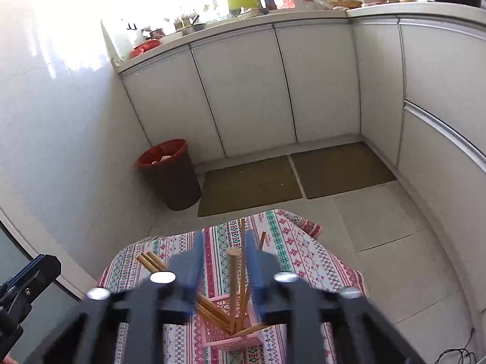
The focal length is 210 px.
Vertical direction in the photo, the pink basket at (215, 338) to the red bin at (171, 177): up.
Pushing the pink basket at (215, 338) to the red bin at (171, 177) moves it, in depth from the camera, farther
